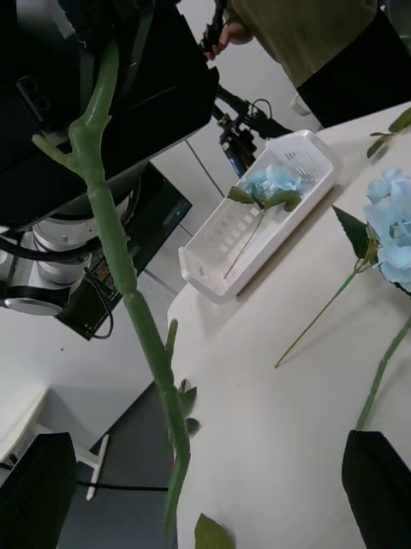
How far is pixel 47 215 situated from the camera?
0.437 feet

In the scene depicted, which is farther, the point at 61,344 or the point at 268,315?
the point at 61,344

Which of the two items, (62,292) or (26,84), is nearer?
(26,84)

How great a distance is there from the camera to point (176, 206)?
7.232ft

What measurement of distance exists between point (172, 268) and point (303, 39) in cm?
162.5

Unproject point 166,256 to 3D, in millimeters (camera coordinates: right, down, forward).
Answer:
(-250, -135, 2438)

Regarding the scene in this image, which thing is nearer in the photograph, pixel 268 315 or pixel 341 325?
pixel 341 325

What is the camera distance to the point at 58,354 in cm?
262.7

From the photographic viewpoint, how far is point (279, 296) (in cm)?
56.5

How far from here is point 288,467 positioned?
331mm

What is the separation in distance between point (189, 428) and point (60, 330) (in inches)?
90.99

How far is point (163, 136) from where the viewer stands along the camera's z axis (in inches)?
5.61

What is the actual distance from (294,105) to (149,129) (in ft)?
7.642

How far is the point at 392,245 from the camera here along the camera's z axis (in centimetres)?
29.6

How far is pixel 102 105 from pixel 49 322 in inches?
106.52

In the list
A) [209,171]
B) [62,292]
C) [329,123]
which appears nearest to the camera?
[62,292]

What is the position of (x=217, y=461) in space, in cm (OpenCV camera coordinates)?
(2.1, 23.5, 42.3)

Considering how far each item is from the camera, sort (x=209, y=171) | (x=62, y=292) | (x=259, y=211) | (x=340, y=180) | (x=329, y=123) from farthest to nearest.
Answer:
(x=209, y=171), (x=329, y=123), (x=259, y=211), (x=340, y=180), (x=62, y=292)

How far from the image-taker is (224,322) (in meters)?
0.675

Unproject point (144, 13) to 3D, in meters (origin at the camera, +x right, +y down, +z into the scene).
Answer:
(-0.016, -0.075, 0.095)

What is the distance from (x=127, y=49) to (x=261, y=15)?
4.616 feet

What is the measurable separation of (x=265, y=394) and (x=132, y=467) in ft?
7.258

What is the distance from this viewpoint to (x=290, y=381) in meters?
0.409
